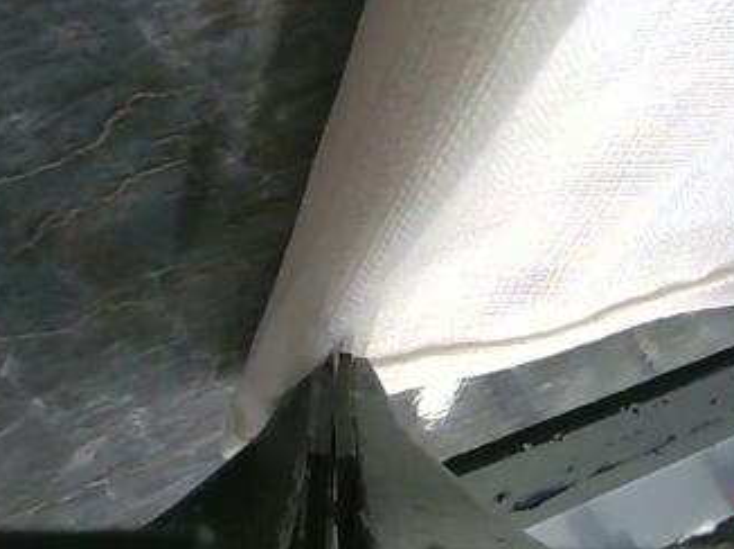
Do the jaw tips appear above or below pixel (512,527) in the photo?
above

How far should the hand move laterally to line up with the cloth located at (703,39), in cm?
right by 5.0 centimetres

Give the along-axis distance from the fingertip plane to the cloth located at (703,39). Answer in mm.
about 18 millimetres

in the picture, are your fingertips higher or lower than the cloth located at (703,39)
lower

